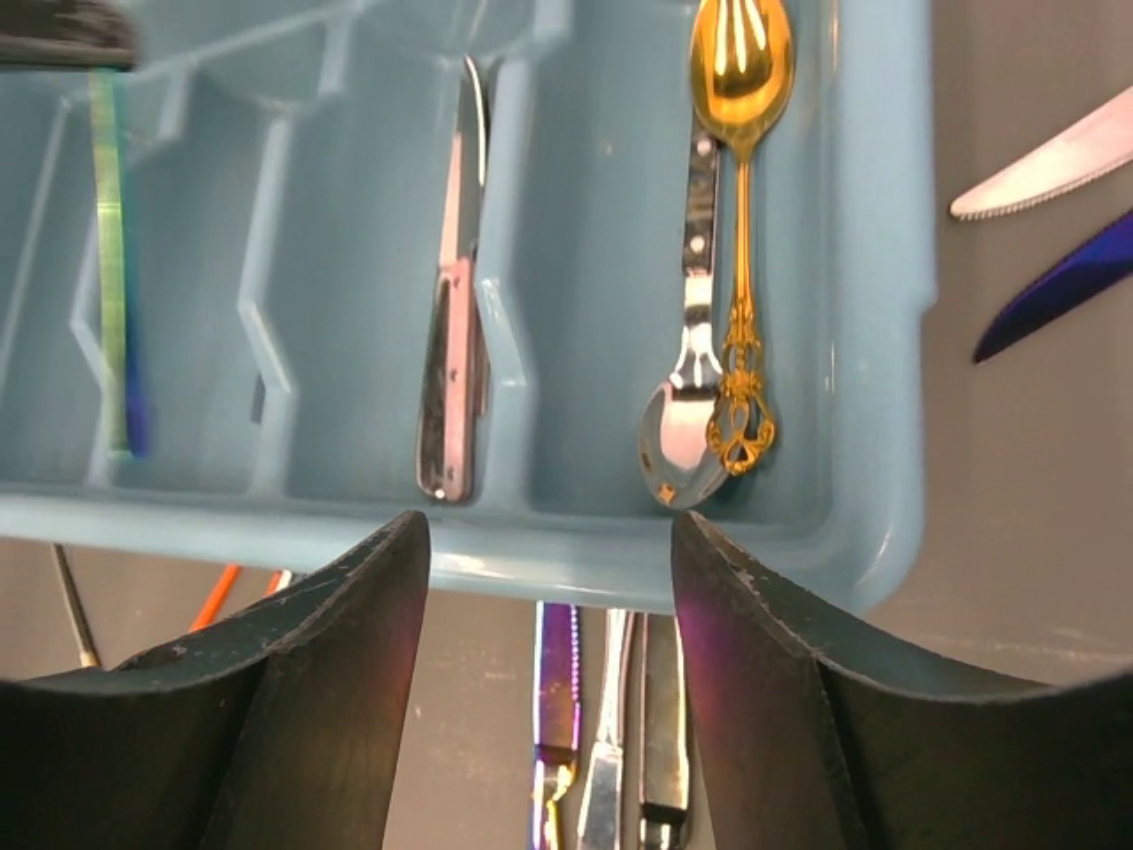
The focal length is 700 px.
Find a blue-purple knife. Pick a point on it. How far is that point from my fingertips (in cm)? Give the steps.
Where the fingertips would meet: pixel (548, 525), depth ≈ 14.9 cm
Blue-purple knife: pixel (1054, 284), depth ≈ 24.5 cm
Forward = object depth - fingertip depth = 24.5 - 14.9 = 9.6 cm
Right of the fingertips ≈ 17.8 cm
Down from the fingertips ≈ -7.2 cm
Straight-line distance = √(forward² + right² + down²) = √(9.6² + 17.8² + (-7.2)²) = 21.5 cm
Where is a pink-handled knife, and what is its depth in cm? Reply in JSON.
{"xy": [452, 355], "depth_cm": 32.7}
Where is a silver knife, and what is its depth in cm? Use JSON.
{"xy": [1045, 169], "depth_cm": 25.3}
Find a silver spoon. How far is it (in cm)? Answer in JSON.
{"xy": [682, 443], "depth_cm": 26.2}
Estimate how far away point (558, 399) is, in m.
0.27
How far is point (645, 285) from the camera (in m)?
0.30
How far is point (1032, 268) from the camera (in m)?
0.25
